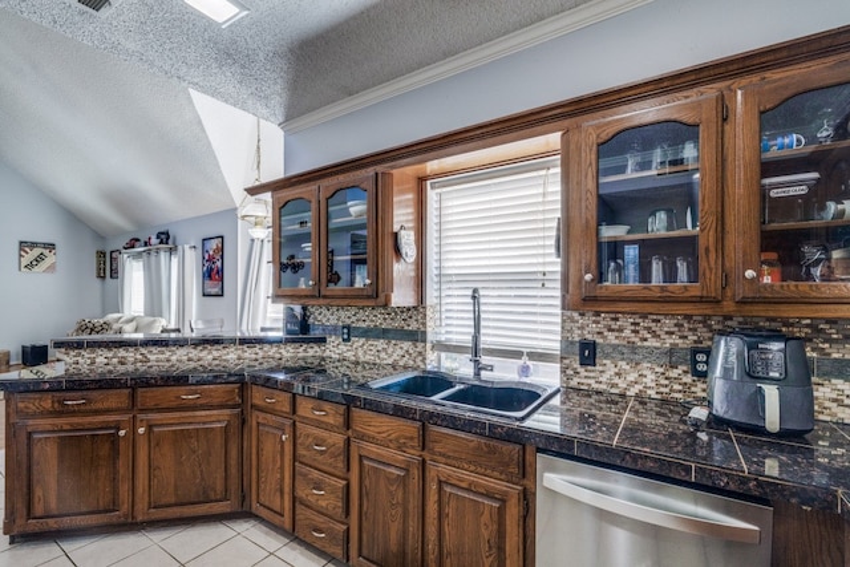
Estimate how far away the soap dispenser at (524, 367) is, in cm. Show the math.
Edges: (523, 351), (525, 379)
Actual size ≈ 14.5 cm
Size in the image = √((525 - 523)² + (379 - 351)²) = 28 px
Focal length ≈ 410 px
Depth = focal length × actual size / size in the image = 410 × 14.5 / 28 = 212.3 cm
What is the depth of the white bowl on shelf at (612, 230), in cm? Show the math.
Edges: (598, 230), (630, 229)
Actual size ≈ 12.3 cm
Size in the image = √((630 - 598)² + (230 - 229)²) = 32 px
Depth = focal length × actual size / size in the image = 410 × 12.3 / 32 = 157.6 cm
